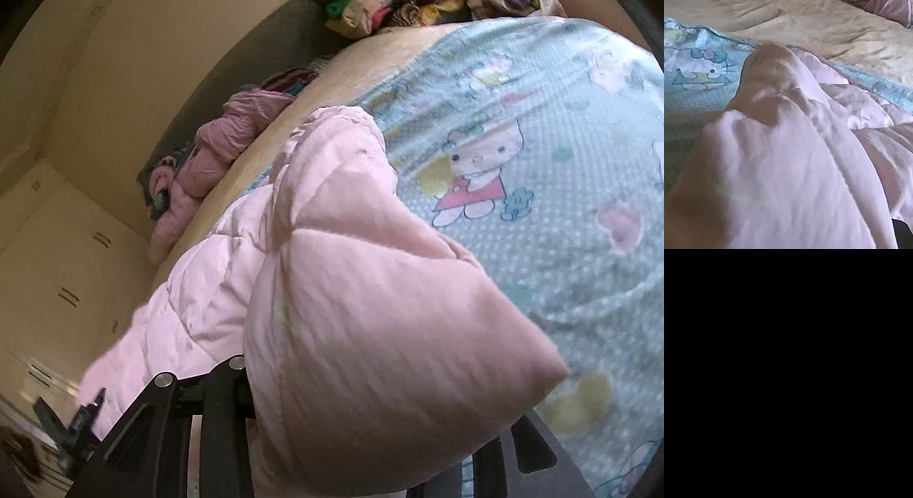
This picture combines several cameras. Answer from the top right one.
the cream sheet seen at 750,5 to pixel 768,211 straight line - 796 mm.
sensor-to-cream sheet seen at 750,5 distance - 770 mm.
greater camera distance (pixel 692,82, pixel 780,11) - Pixel 780,11.
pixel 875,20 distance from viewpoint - 1108 mm.
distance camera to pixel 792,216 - 69 mm.
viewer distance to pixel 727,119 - 83 mm.
